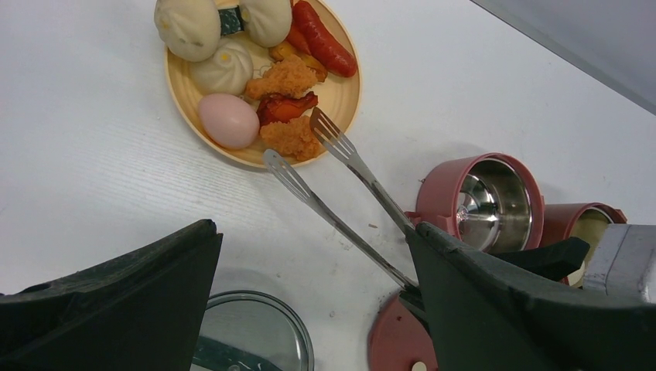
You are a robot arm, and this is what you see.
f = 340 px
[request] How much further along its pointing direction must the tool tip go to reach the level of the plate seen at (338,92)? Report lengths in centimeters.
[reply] Approx. 24.7 centimeters.
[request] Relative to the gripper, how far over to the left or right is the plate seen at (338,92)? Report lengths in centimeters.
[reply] From here, 1.6 centimeters to the right.
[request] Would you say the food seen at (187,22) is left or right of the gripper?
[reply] Left, no doubt.
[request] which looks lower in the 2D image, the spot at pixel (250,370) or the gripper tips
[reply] In the 2D image, the spot at pixel (250,370) appears lower than the gripper tips.
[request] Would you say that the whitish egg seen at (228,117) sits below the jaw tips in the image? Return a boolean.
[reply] False.
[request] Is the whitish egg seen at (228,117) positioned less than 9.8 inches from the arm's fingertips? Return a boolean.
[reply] true
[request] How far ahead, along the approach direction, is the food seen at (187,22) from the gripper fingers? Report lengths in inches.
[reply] About 7.2 inches along the axis.
